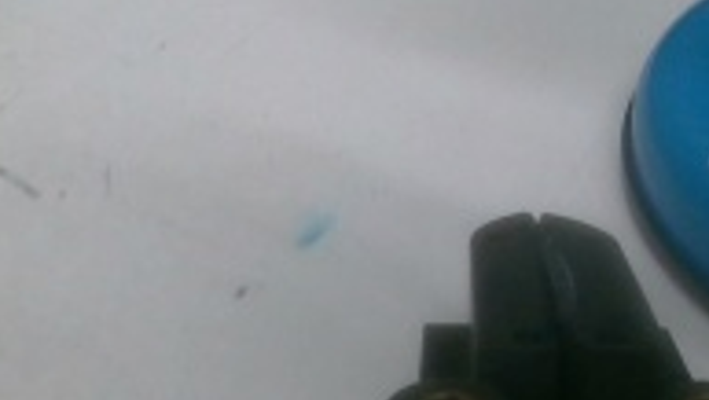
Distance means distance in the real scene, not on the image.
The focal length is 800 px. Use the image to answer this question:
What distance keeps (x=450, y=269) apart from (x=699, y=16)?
3.48 inches

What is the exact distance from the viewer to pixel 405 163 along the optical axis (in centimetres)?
20.4

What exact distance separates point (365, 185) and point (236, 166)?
36 millimetres

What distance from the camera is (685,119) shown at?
162 mm

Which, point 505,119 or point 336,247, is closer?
point 336,247

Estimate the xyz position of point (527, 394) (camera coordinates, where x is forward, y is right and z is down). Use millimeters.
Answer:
(77, 17, 19)

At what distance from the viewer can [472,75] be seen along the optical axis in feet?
0.749

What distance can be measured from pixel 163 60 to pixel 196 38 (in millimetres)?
14

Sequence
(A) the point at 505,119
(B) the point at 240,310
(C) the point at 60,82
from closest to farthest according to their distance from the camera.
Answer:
(B) the point at 240,310
(A) the point at 505,119
(C) the point at 60,82

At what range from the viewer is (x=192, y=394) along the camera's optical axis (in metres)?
0.162

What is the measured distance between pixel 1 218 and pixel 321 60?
0.317 feet

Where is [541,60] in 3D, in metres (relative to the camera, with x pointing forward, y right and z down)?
(0.229, 0.055, -0.040)

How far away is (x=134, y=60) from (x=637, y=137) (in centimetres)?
16.0

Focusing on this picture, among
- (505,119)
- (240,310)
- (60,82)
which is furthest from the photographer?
(60,82)

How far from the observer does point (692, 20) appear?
0.188 meters

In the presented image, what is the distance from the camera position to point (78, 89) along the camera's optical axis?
0.840 feet

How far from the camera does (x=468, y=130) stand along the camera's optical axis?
21.0 centimetres

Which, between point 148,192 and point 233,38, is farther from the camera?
point 233,38

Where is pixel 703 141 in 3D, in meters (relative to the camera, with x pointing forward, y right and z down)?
(0.156, 0.071, -0.012)

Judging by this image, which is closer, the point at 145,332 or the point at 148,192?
the point at 145,332

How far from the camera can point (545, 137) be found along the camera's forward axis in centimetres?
20.2

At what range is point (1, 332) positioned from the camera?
0.605 feet
